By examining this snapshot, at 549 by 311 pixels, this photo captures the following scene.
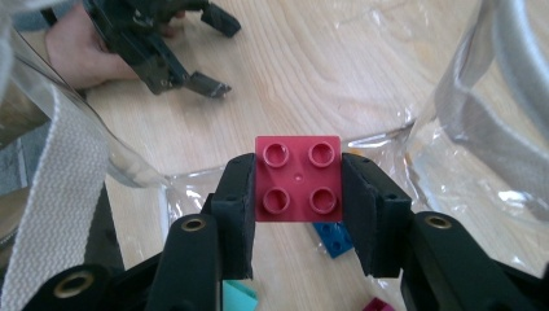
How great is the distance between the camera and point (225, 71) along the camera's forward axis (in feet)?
1.014

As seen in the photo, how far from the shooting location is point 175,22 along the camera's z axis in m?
0.331

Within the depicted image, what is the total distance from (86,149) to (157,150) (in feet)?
0.547

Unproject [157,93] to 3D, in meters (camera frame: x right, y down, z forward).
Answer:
(-0.104, -0.055, 0.251)

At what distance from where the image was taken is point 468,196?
0.260 metres

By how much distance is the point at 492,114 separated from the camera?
0.100 metres

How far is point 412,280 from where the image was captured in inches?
2.78

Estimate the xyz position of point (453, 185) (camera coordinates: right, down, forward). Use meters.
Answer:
(0.169, 0.029, 0.263)

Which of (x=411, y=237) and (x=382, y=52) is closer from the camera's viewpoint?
(x=411, y=237)

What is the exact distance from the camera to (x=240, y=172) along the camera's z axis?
0.299 feet

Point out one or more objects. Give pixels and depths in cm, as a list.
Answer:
- blue brick (332, 237): 24.2 cm
- red four-stud brick (298, 178): 11.4 cm
- teal brick (236, 296): 21.0 cm

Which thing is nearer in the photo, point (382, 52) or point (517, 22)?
point (517, 22)

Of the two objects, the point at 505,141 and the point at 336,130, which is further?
the point at 336,130

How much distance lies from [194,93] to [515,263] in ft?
1.114

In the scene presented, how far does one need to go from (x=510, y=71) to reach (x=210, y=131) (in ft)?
0.809

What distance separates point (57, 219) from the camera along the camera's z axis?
0.374 feet

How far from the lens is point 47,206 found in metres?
0.111

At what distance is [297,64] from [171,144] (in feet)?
0.520
